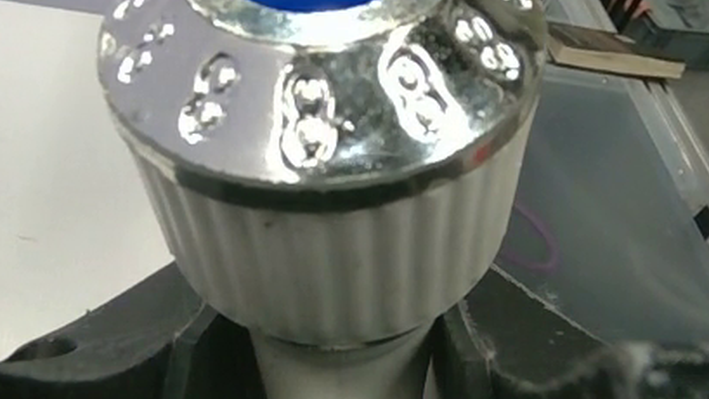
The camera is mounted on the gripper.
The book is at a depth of 107.7 cm.
